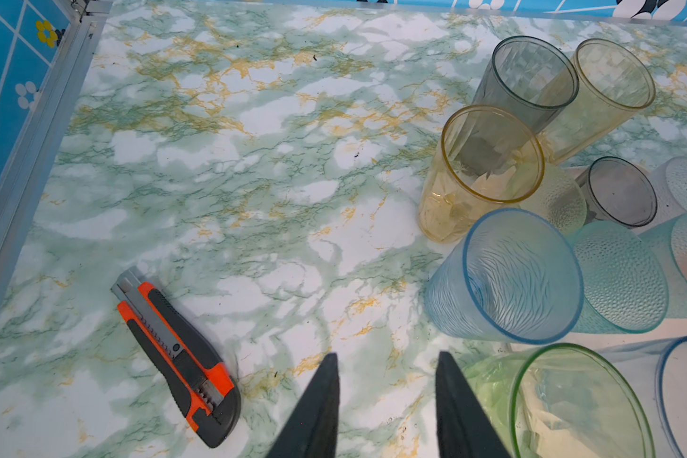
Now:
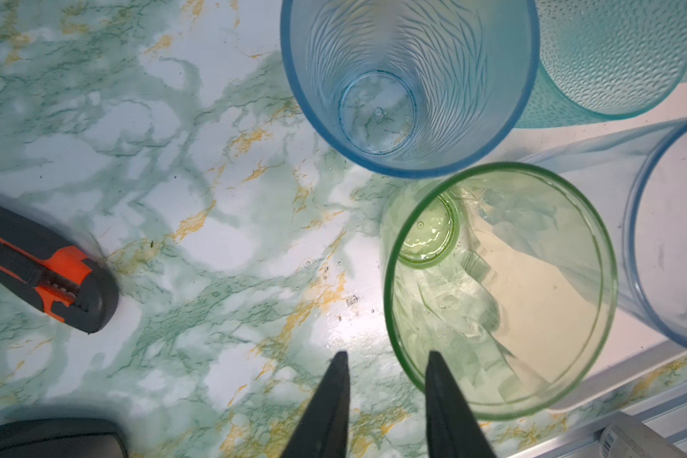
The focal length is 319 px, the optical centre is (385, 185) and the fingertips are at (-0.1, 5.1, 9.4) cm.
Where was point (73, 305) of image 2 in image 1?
[211, 415]
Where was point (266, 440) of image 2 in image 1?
out of view
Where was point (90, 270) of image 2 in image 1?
[233, 386]
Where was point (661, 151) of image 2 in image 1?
[664, 354]
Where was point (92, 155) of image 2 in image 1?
[258, 295]
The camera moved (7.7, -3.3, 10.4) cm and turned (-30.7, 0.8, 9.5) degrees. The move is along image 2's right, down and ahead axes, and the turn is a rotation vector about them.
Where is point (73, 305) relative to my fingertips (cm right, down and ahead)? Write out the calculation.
Match in image 1: (211, 415)
Lens distortion: small
Without the rotation = (211, 415) rotated by (30.7, -0.8, -9.5) degrees = (261, 234)
Parallax in x = 261 − 73 = 188 px
Pixels from centre = 261 − 385 = -124 px
Depth = (focal length × move right − pixels from centre × move ahead) / parallax = (319 × 7.7 − (-124) × 10.4) / 188 = (2456.3 − (-1289.6)) / 188 = 3745.9 / 188 = 19.9 cm
Right of the camera ≈ -19.6 cm
Down from the camera ≈ 7.1 cm
From the fingertips = (right, down, depth) − fingertips = (-19.6, 7.1, 19.9) − (-0.1, 5.1, 9.4) = (-19.5, 2.0, 10.5) cm
If I closed now, would that point be between the fingertips? no
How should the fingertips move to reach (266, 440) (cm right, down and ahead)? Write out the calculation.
Match in image 1: out of view, so can't triangulate
Estimated depth ≈ 24.0 cm
Right of the camera ≈ -9.1 cm
Down from the camera ≈ 18.1 cm
From the fingertips = (right, down, depth) − fingertips = (-9.1, 18.1, 24.0) − (-0.1, 5.1, 9.4) = (-9.0, 13.0, 14.6) cm
If I closed now, would that point be between the fingertips? no
